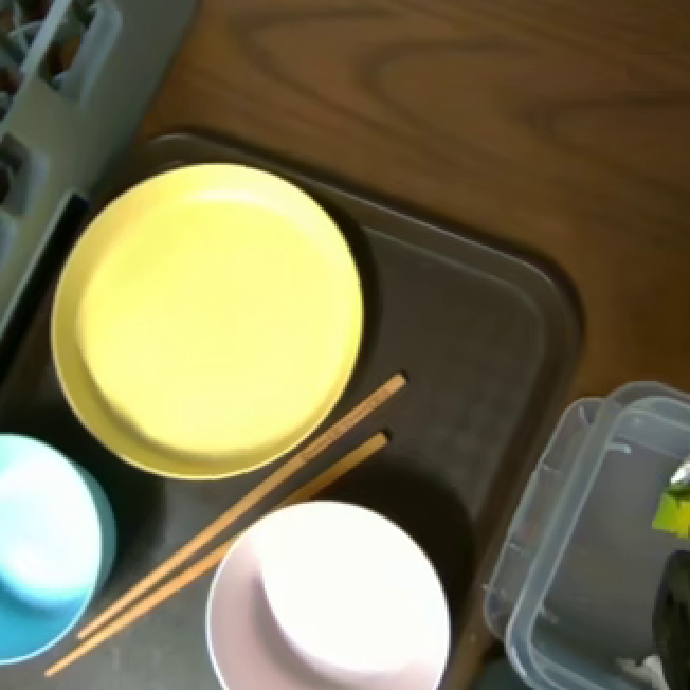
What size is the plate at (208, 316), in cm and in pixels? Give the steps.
Physical size: about 19.1 cm
Edges: (93, 436), (323, 205)
Size in pixels = sqrt((323 - 93)^2 + (436 - 205)^2) = 326 px
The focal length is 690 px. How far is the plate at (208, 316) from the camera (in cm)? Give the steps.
Distance from the camera = focal length * physical size / size in pixels = 690 * 19.1 / 326 = 40.4 cm
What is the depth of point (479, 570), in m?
0.373
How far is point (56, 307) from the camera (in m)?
0.415
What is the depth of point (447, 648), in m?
0.332
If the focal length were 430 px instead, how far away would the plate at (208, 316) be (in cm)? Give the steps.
Distance from the camera = focal length * physical size / size in pixels = 430 * 19.1 / 326 = 25.2 cm
